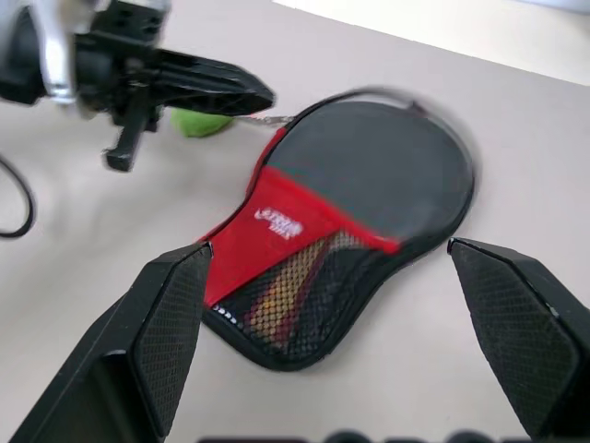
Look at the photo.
<question>What distance is the surface at (88,91) from the camera at? (Unit: centimetres) Roughly is fine.</question>
<answer>The camera is 20 cm from the surface at (88,91).</answer>
<question>is the surface at (551,367) nearer to camera compared to the surface at (216,94)</question>
<answer>yes</answer>
<question>how far apart the surface at (137,27) and the surface at (551,367)
(Unit: centimetres) Roughly is fine.</question>
<answer>That's roughly 23 cm.</answer>
<question>What margin of depth does the surface at (137,27) have over the surface at (159,369)? (Unit: centimetres) Roughly is fine.</question>
<answer>It's 13 cm deeper.</answer>
<question>Estimate the camera's range to the surface at (264,314). (Unit: centimetres) Roughly is fine.</question>
<answer>That's 25 cm.</answer>
<question>Tell me the distance from the viewpoint to the surface at (133,77). (Unit: centimetres) Roughly is fine.</question>
<answer>21 cm.</answer>
